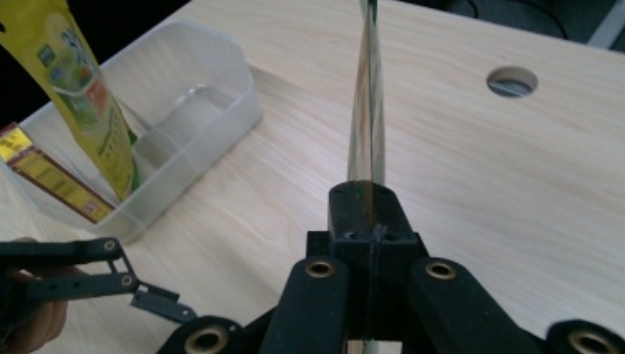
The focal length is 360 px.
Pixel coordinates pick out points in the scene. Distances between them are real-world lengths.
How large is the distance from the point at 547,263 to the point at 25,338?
1.106ft

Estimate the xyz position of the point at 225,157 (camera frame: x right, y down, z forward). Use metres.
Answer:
(-0.097, -0.022, 0.409)

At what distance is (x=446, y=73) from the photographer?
40.3 centimetres

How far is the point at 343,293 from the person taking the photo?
6.4 centimetres

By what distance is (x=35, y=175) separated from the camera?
11.38 inches

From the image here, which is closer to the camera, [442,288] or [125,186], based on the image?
[442,288]

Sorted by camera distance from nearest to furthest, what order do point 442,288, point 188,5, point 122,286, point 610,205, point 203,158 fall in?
1. point 442,288
2. point 122,286
3. point 610,205
4. point 203,158
5. point 188,5

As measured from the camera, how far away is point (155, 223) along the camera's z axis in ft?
1.238

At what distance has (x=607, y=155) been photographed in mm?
301

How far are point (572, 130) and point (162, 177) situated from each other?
1.267 feet

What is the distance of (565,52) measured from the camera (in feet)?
1.247

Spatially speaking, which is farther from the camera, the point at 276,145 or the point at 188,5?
the point at 188,5

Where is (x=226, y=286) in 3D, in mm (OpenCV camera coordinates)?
(-75, 96, 317)

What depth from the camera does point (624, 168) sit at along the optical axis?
0.957 ft

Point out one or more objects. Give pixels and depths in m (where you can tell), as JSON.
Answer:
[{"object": "small yellow-red packet", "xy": [49, 173], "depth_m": 0.296}, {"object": "pouch", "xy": [366, 108]}]

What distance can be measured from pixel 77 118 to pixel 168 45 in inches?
7.72

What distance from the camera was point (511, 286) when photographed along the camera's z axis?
26.1 cm

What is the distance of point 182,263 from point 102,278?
145mm
